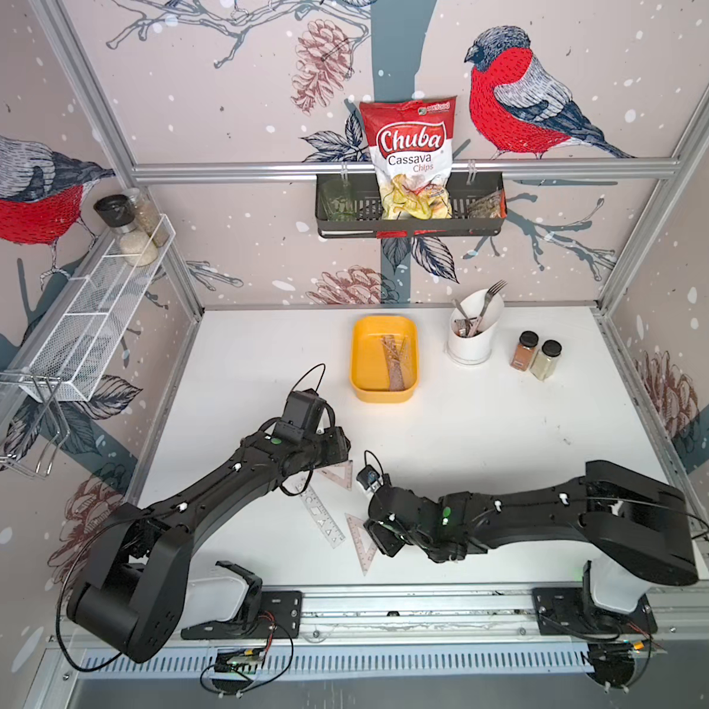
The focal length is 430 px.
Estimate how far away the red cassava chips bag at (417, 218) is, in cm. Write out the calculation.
Actual size ≈ 13.9 cm
Edge pixels: (384, 220), (450, 217)
Size in pixels = √((450 - 384)² + (220 - 217)²) = 66 px
Depth = focal length · actual size / size in pixels = 430 · 13.9 / 66 = 90.6 cm
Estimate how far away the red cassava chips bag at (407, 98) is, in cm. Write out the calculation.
Actual size ≈ 18.4 cm
Edge pixels: (358, 101), (456, 95)
Size in pixels = √((456 - 358)² + (101 - 95)²) = 98 px
Depth = focal length · actual size / size in pixels = 430 · 18.4 / 98 = 80.7 cm
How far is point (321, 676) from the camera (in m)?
0.70
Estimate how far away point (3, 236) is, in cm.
66.2
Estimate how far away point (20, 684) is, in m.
0.70
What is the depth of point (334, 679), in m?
0.69
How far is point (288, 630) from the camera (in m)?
0.73
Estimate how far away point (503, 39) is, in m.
0.80
